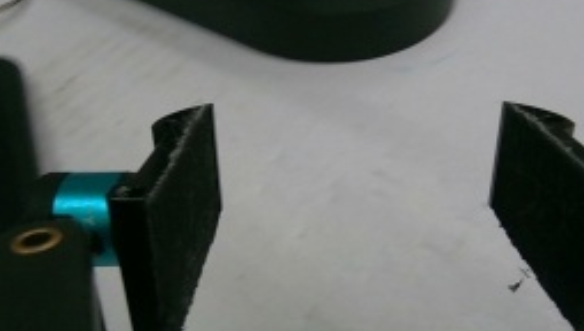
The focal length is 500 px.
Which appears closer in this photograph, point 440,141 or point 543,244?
point 543,244

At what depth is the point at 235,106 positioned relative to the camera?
244 millimetres

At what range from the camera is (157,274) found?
0.253 feet

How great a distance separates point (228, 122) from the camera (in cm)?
23.6

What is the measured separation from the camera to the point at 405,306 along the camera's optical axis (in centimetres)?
16.7

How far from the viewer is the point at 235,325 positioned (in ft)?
0.553

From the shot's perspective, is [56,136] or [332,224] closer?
[332,224]

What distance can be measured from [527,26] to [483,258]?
6.24 inches

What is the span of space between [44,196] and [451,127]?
0.594 feet

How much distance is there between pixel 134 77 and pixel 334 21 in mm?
108

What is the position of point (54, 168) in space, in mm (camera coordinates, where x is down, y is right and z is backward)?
(2, -104, -224)

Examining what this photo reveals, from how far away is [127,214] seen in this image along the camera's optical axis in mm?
75

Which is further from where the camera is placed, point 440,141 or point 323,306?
point 440,141

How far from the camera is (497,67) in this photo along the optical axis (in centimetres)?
24.9

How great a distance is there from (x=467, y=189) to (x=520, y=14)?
0.458ft

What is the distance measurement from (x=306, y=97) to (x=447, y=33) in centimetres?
9.2

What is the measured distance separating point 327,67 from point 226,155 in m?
0.076

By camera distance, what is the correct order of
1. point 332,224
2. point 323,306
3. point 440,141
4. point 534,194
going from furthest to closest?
point 440,141
point 332,224
point 323,306
point 534,194

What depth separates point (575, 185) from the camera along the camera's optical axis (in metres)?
0.082

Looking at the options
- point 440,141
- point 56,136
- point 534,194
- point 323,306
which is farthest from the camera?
point 56,136

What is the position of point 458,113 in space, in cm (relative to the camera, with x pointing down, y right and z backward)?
(-2.4, 7.8, -22.9)

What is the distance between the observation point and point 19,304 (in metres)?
0.059

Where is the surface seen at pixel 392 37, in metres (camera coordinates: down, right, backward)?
(-0.065, 0.051, -0.253)
